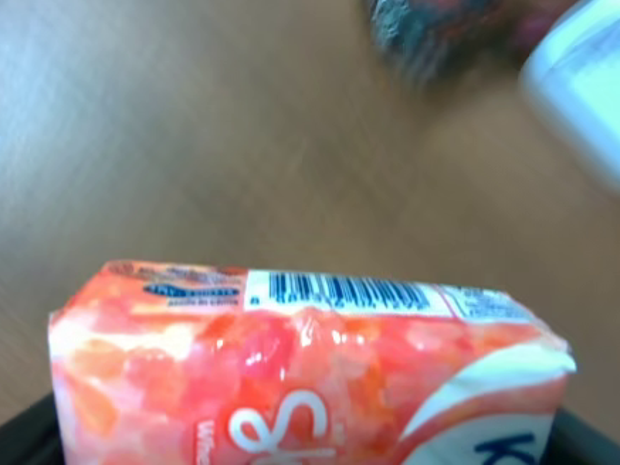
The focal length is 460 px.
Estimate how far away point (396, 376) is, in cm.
5.6
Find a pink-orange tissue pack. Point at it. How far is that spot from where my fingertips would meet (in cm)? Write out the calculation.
Where the fingertips would meet: pixel (296, 377), depth: about 9.5 cm
Pink-orange tissue pack: pixel (227, 366), depth: about 5.5 cm
Forward = object depth - fingertip depth = 5.5 - 9.5 = -4.0 cm
Right of the fingertips: about -0.8 cm
Down from the fingertips: about -1.6 cm
Straight-line distance = sqrt(forward^2 + right^2 + down^2) = sqrt((-4.0)^2 + (-0.8)^2 + (-1.6)^2) = 4.4 cm
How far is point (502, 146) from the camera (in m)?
0.213
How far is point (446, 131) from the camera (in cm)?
20.6
